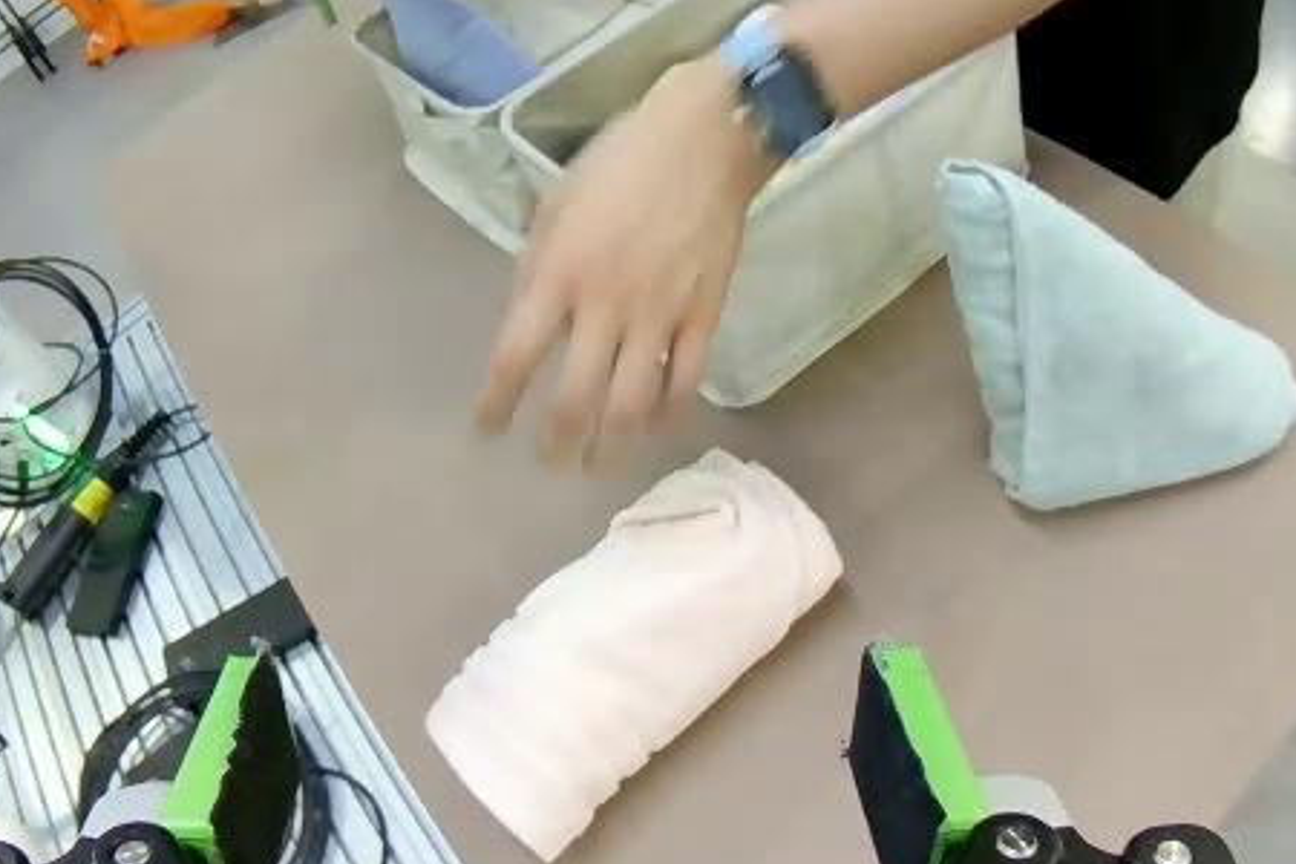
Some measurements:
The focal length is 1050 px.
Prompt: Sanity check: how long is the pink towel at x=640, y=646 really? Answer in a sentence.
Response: The span of the pink towel at x=640, y=646 along its longest direction is 21.5 centimetres.

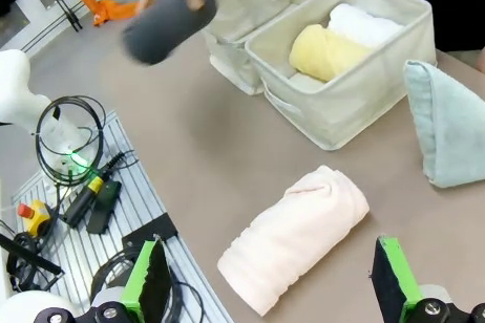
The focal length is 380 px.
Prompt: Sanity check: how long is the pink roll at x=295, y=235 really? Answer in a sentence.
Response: The span of the pink roll at x=295, y=235 along its longest direction is 21.6 centimetres.

